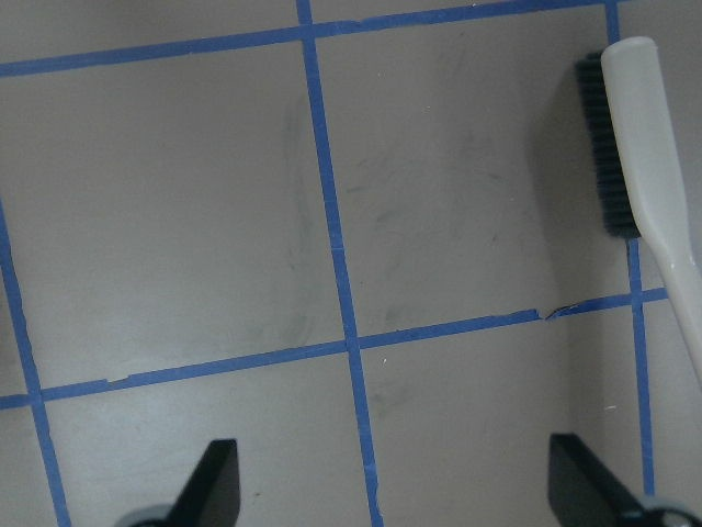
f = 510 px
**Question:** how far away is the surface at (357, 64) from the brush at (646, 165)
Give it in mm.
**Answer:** 217 mm

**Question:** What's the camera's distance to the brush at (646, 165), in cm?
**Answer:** 35.2 cm

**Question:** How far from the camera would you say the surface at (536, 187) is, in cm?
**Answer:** 39.9 cm

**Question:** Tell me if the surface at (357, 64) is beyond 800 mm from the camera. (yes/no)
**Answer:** no

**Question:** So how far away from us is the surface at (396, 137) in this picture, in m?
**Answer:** 0.385 m

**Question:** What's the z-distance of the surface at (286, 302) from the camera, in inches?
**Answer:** 15.5 in

